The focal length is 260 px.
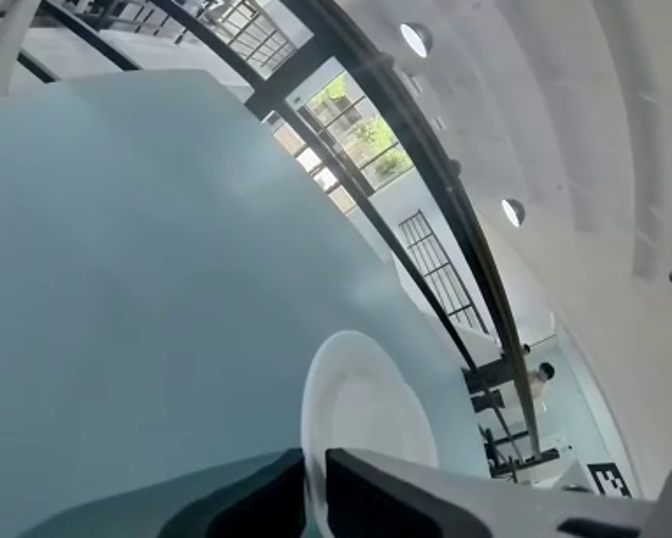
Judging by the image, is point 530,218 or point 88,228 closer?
point 88,228

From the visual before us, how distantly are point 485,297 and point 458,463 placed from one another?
2.016 ft

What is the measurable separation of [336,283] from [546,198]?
6.392m

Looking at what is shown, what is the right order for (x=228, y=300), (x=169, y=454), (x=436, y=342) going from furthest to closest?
(x=436, y=342) → (x=228, y=300) → (x=169, y=454)

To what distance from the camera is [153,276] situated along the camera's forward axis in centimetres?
13.2

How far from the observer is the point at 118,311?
0.104 meters

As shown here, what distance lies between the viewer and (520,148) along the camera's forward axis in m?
4.657

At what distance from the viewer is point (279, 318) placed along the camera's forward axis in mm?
208

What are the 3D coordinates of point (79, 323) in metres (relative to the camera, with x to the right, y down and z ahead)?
(-0.112, 0.019, 0.085)

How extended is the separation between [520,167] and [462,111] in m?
1.735

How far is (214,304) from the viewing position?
0.526 feet

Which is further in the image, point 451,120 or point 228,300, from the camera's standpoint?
point 451,120

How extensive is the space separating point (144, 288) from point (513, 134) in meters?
6.269

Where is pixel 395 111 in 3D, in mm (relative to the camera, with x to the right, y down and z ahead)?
(136, -357, 574)

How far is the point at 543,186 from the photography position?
4.683 m

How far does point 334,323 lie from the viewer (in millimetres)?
280

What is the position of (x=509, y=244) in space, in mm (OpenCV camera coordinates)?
(3784, -643, 5434)

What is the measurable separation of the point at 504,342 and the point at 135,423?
127.5 centimetres

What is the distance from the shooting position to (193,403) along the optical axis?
4.36 inches

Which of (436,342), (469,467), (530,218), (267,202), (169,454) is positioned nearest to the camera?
(169,454)

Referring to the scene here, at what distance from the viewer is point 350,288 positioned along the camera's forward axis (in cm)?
37.2

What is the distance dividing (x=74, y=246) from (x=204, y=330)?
8.5cm

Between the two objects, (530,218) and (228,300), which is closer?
(228,300)
